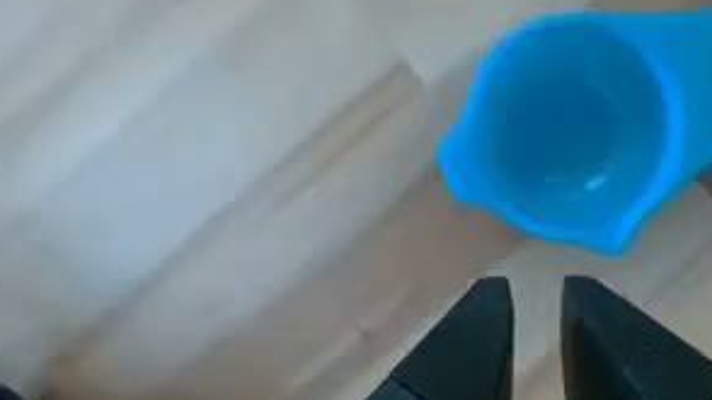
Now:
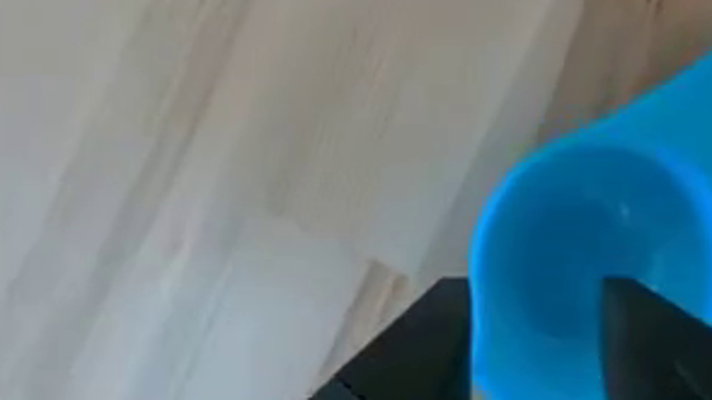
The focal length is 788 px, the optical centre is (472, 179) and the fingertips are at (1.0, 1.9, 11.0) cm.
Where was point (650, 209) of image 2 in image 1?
[630, 105]
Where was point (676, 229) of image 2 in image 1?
[642, 131]
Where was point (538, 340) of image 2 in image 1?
[502, 164]
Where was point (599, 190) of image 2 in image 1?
[599, 75]
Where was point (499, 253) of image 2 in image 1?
[503, 80]
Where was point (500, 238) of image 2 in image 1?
[508, 71]
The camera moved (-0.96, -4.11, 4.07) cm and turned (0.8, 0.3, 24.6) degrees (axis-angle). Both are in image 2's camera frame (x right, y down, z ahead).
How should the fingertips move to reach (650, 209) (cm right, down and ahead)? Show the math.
Same point in image 1: (630, 105)
Lens distortion: small
Corrected for the turn = (630, 105) rotated by (-0.8, -0.3, -24.6) degrees = (583, 58)
Disparity in y = 58 - 209 = -151 px
Pixels from centre = 58 - 179 = -121 px
Depth = (focal length * move down - pixels from centre * move ahead) / disparity = (788 * (-4.11) - (-121) * 4.07) / (-151) = (-3238.68 - (-492.47)) / (-151) = -2746.21 / (-151) = 18.2 cm
Right of the camera = (x - centre x) * depth / focal length = (650 - 472) * 18.2 / 788 = 4.1 cm
Down from the camera = (y - centre y) * depth / focal length = (209 - 179) * 18.2 / 788 = 0.7 cm
Offset = (right, down, depth) - fingertips = (4.1, 0.7, 18.2) - (1.0, 1.9, 11.0) = (3.1, -1.2, 7.2) cm
Between the fingers? no
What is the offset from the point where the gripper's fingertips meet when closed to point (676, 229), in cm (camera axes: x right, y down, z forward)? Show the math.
Same point in image 1: (642, 131)
Lens distortion: small
Corrected for the turn = (642, 131) rotated by (-0.8, -0.3, -24.6) degrees = (605, 76)
Disparity in y = 76 - 229 = -153 px
Pixels from centre = 76 - 179 = -103 px
Depth = (focal length * move down - pixels from centre * move ahead) / disparity = (788 * (-4.11) - (-103) * 4.07) / (-153) = (-3238.68 - (-419.21)) / (-153) = -2819.47 / (-153) = 18.4 cm
Right of the camera = (x - centre x) * depth / focal length = (676 - 472) * 18.4 / 788 = 4.8 cm
Down from the camera = (y - centre y) * depth / focal length = (229 - 179) * 18.4 / 788 = 1.2 cm
Offset = (right, down, depth) - fingertips = (4.8, 1.2, 18.4) - (1.0, 1.9, 11.0) = (3.8, -0.7, 7.4) cm
Between the fingers? no
